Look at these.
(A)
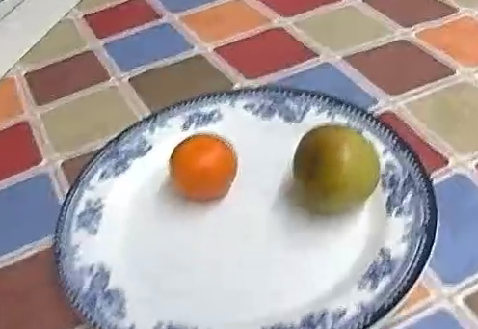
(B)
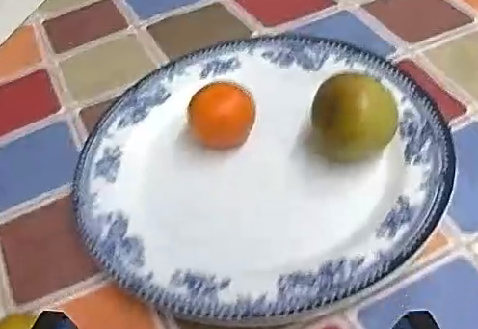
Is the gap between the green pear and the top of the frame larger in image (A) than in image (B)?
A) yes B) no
A
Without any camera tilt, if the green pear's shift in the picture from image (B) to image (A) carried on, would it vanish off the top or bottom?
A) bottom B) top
A
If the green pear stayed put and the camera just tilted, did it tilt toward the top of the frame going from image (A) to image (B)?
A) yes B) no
B
